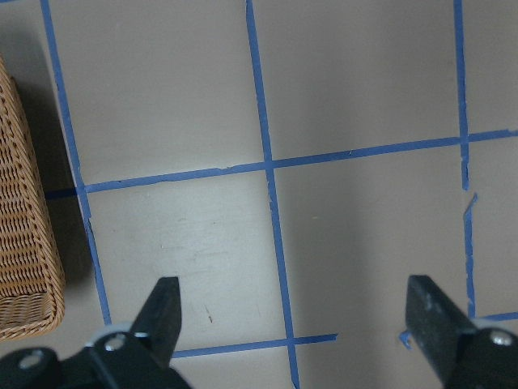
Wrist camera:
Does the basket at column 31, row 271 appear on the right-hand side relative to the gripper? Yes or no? no
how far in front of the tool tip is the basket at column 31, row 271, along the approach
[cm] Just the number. 28.8
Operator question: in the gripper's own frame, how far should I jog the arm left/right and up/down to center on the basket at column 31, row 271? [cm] left: 31.2 and down: 12.2
